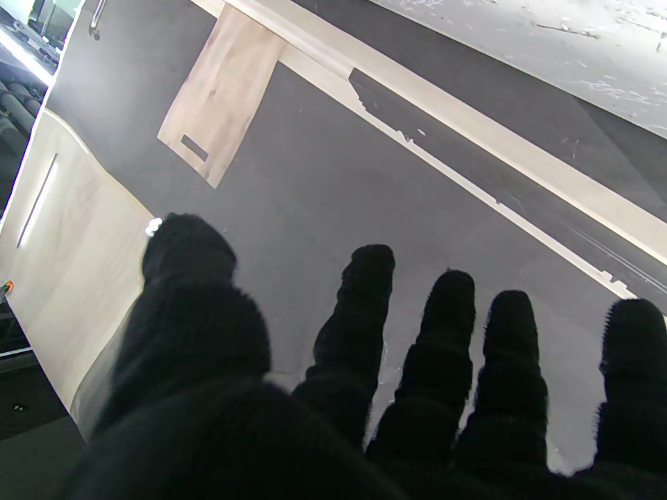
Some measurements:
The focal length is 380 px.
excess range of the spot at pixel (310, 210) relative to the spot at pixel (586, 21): 35.8 centimetres
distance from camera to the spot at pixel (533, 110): 44.2 centimetres
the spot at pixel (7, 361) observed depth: 121.0 centimetres
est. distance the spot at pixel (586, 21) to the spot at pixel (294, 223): 47.1 centimetres
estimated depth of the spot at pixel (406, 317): 55.1 centimetres
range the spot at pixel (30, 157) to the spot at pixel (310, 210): 72.1 centimetres
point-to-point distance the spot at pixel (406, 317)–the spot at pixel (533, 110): 32.3 centimetres
